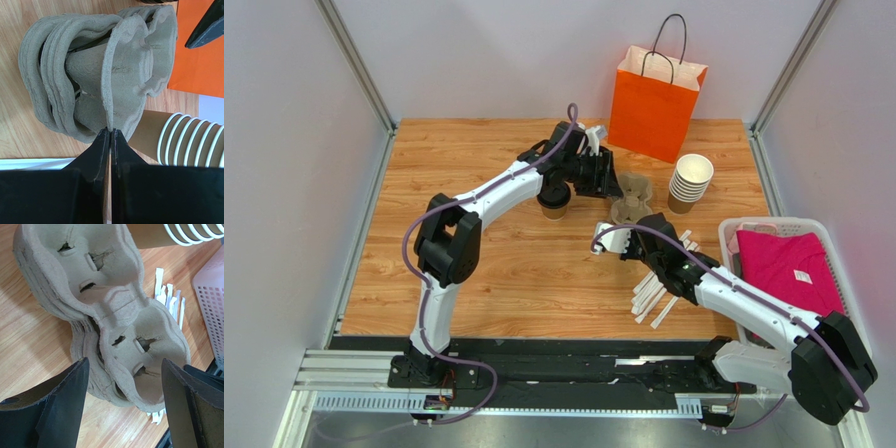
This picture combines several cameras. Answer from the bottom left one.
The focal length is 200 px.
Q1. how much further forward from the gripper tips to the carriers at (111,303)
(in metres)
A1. 0.061 m

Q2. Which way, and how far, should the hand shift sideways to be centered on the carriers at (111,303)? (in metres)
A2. left: 0.013 m

